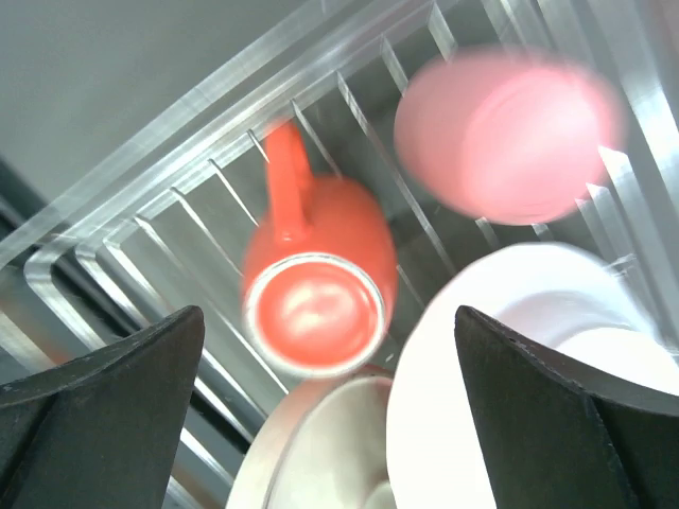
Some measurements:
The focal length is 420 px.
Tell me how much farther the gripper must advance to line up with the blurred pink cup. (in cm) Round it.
4 centimetres
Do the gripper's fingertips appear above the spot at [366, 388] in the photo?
Yes
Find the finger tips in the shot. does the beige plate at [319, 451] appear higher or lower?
Lower
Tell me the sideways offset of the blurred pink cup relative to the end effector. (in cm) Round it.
Right: 6 centimetres
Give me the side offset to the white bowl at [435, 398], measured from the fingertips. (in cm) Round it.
Right: 5 centimetres
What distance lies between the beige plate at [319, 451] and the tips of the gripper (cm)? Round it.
10 centimetres
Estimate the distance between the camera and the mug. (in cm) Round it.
17 centimetres
